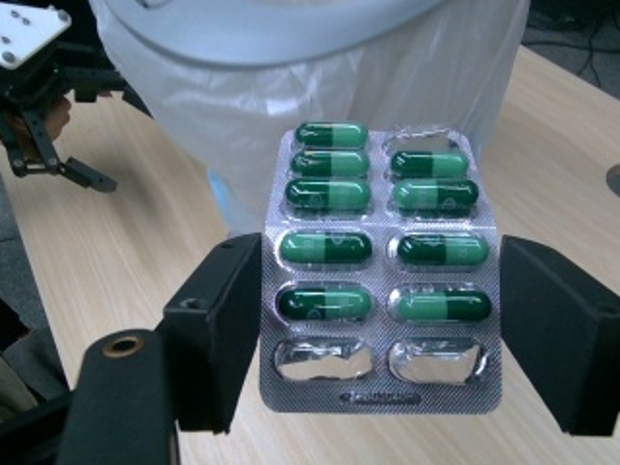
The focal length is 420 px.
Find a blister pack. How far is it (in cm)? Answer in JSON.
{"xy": [380, 343], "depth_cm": 8.3}
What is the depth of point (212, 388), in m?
0.066
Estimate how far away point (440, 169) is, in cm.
9.5
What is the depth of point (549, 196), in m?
0.396
